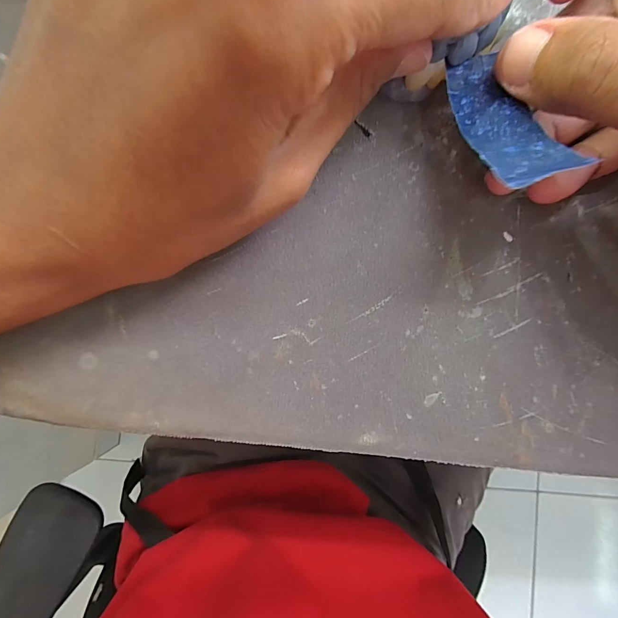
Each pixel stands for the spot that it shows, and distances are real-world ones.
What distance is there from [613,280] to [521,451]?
71 mm

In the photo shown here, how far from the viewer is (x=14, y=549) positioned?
0.29m

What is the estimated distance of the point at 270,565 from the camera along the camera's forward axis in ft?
0.91

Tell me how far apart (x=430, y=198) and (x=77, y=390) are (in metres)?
0.14

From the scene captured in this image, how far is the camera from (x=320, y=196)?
132 millimetres

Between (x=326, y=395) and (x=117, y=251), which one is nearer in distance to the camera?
(x=117, y=251)

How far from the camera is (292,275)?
0.429 feet

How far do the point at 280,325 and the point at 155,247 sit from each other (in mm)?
52

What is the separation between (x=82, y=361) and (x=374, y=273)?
107mm

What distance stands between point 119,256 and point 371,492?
414mm

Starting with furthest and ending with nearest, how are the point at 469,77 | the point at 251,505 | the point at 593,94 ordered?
the point at 251,505, the point at 469,77, the point at 593,94

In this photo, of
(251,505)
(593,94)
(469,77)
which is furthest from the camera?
(251,505)

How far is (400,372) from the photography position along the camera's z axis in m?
0.13

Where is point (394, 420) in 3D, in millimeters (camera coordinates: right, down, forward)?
(30, 40, 130)

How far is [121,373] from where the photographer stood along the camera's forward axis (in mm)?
126

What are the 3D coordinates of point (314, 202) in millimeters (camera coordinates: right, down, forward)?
(2, -39, 132)

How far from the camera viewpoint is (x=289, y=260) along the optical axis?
131 mm

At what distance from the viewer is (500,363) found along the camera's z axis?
13.1 centimetres

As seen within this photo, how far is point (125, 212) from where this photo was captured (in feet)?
0.26

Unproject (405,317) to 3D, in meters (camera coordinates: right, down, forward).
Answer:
(0.035, 0.003, 0.131)

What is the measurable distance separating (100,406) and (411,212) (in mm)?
130

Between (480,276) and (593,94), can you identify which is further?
(480,276)

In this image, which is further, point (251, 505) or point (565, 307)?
point (251, 505)
